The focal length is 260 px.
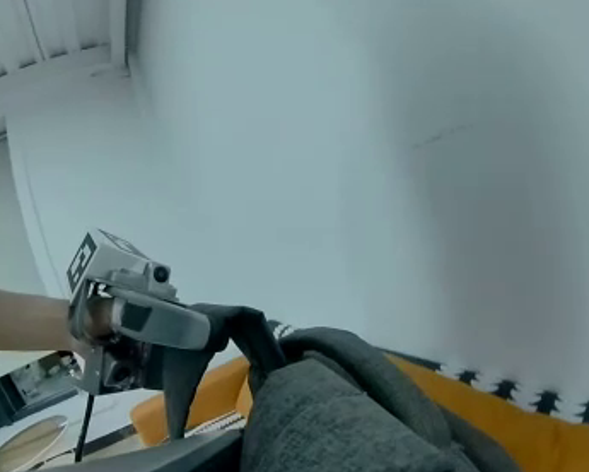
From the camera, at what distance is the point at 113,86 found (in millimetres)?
1686

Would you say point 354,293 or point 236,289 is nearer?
point 354,293

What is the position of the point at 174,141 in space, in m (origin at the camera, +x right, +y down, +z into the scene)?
(-0.617, -0.533, 1.315)

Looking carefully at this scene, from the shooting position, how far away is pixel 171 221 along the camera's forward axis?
1.702m

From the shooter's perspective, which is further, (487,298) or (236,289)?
(236,289)

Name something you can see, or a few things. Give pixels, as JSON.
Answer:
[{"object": "orange cushion", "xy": [548, 447]}, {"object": "backpack", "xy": [326, 454]}, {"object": "white wall", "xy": [484, 96]}]

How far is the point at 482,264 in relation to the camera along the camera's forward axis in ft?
1.120

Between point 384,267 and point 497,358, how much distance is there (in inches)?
9.81

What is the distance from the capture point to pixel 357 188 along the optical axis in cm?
51.2

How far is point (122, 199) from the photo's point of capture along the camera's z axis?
1.579 metres

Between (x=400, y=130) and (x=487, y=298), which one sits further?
(x=400, y=130)

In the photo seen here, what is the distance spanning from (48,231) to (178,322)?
190.0 cm

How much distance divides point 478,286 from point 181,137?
4.362 feet

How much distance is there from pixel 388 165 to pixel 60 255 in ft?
6.204

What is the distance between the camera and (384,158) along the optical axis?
0.447m

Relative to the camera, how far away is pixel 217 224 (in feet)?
3.561

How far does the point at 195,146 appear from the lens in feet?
3.682

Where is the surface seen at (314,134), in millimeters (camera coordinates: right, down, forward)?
(46, -220, 571)
